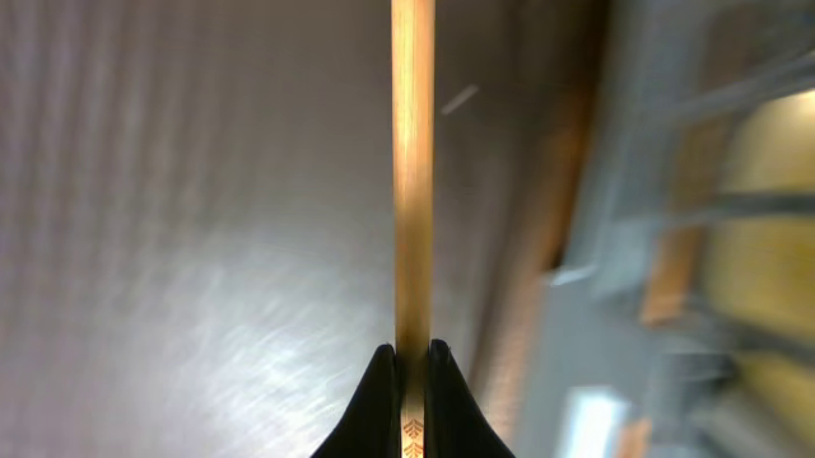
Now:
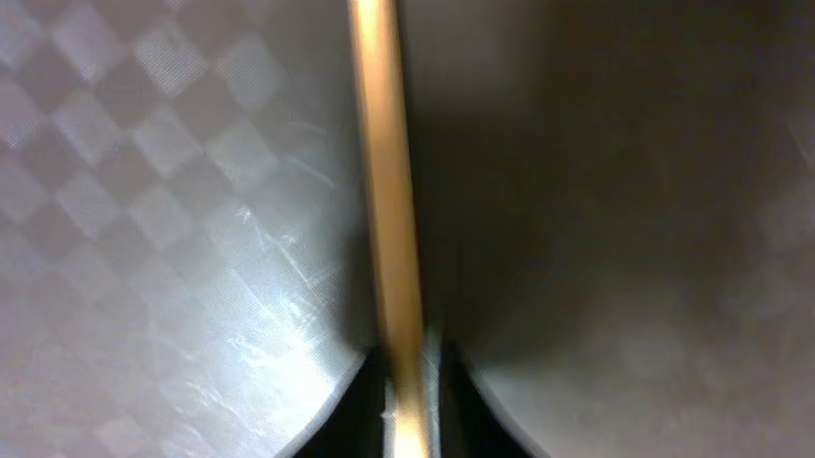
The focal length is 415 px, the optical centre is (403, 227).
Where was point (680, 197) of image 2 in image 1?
[316, 169]
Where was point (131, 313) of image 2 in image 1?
[65, 225]
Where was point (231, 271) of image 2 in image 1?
[118, 202]
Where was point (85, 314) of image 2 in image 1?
[39, 226]
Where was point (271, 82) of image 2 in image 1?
[140, 117]
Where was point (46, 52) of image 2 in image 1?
[36, 100]
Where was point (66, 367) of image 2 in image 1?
[24, 256]
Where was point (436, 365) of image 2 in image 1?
on the gripper
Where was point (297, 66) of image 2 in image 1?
[152, 111]
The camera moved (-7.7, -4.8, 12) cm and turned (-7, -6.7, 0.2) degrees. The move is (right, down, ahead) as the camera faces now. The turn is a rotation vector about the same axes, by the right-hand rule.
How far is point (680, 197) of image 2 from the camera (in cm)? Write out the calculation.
In image 1: (316, 169)
Lens distortion: small
Without the rotation = (316, 169) rotated by (7, 6.7, -0.2) degrees = (364, 118)
Parallax in x = 364 - 680 = -316 px
Pixels from centre = 364 - 403 = -39 px
Depth = (focal length × move right - pixels from centre × move ahead) / parallax = (415 × (-7.7) - (-39) × 12) / (-316) = (-3195.5 - (-468)) / (-316) = -2727.5 / (-316) = 8.6 cm
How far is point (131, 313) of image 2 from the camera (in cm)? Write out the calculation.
In image 1: (65, 225)
Lens distortion: small
Without the rotation = (65, 225) rotated by (7, 6.7, -0.2) degrees = (137, 177)
Parallax in y = 177 - 313 = -136 px
Pixels from centre = 177 - 227 = -50 px
Depth = (focal length × move down - pixels from centre × move ahead) / parallax = (415 × (-4.8) - (-50) × 12) / (-136) = (-1992 - (-600)) / (-136) = -1392 / (-136) = 10.2 cm
